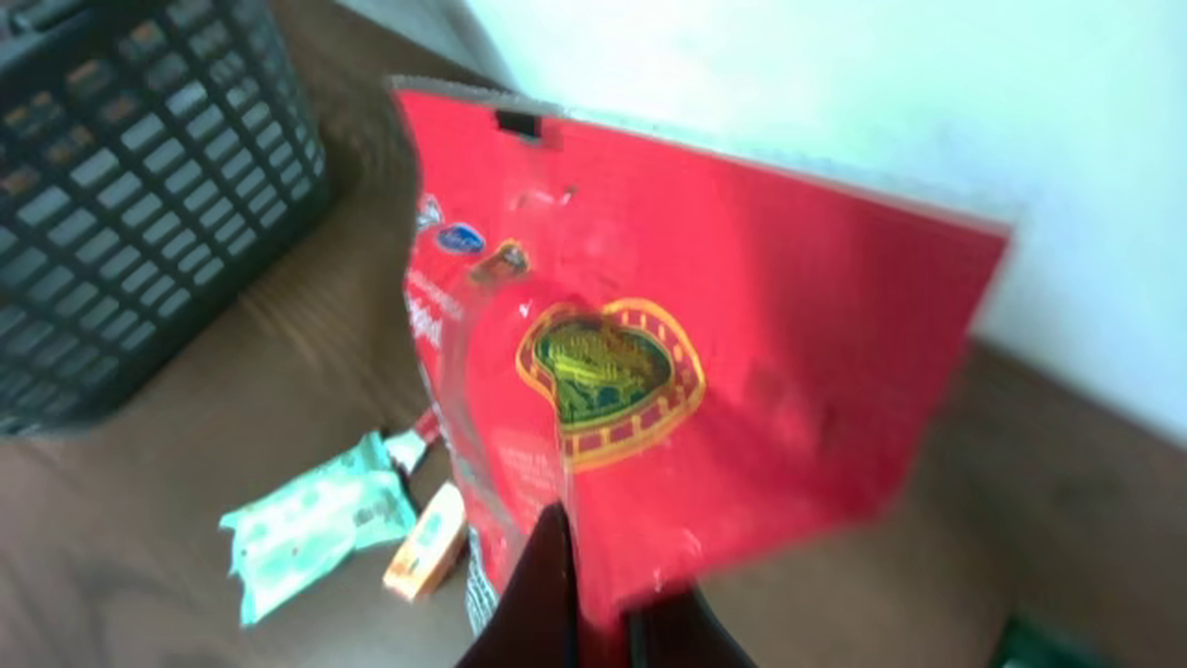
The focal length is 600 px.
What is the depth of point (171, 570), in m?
0.45
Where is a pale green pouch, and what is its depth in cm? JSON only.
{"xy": [340, 511], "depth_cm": 43.8}
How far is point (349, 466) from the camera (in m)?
0.46
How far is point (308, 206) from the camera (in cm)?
55.8
